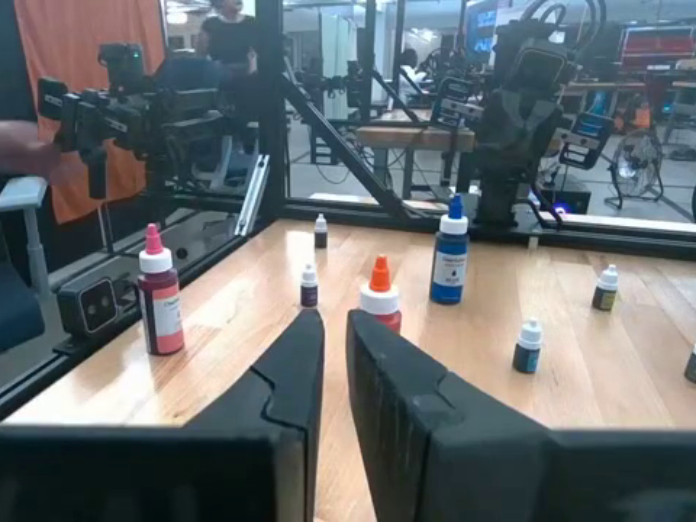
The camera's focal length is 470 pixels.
Operator: Closer to the gripper's fingertips: the orange-capped bottle at pixel (377, 292) or the red bottle at pixel (158, 284)?
Robot: the orange-capped bottle
Operator: To get to the blue bottle at pixel (448, 266) in this view, which way must the red bottle at pixel (158, 284) slide, left or right?
Robot: right
Operator: Is a 16 cm forward movement of the gripper going to undershoot the blue bottle at pixel (448, 266) with the fingertips?
Robot: yep
